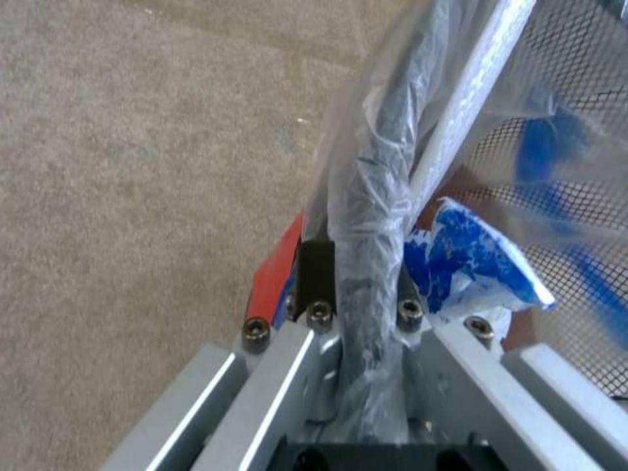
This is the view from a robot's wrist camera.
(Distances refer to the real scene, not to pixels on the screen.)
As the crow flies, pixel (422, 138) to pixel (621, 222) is 16.2 centimetres.
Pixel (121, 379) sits 35.3 centimetres from the camera.
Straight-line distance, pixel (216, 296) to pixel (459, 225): 33.3 centimetres.
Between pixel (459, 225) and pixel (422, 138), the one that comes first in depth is pixel (422, 138).
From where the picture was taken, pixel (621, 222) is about 20.0 centimetres away.
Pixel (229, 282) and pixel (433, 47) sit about 36.0 centimetres from each other.
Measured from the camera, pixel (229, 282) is 43.4 centimetres away.
